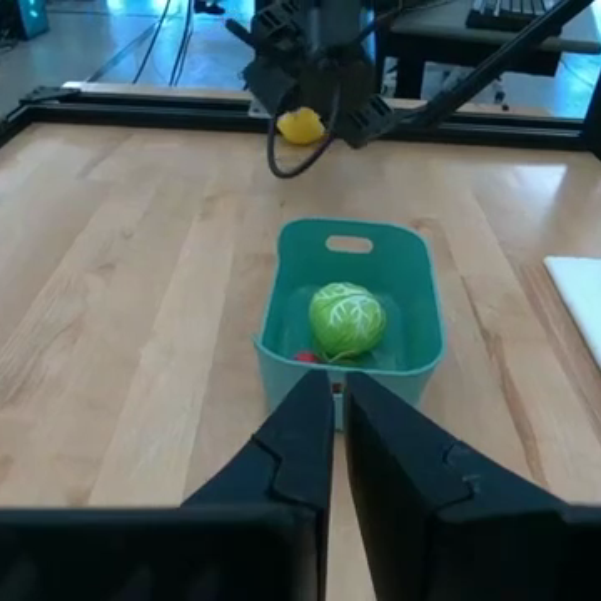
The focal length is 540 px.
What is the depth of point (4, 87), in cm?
323.0
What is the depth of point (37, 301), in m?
0.391
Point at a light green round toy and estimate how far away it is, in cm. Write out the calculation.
Position in the image: (348, 318)
Endpoints: (339, 283), (356, 356)
Size in the image = √((356 − 339)² + (356 − 283)²) = 75 px
Physical size ≈ 4.8 cm
Distance = focal length × physical size ÷ size in the image = 540 × 4.8 ÷ 75 = 34.6 cm
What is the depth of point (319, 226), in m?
0.383
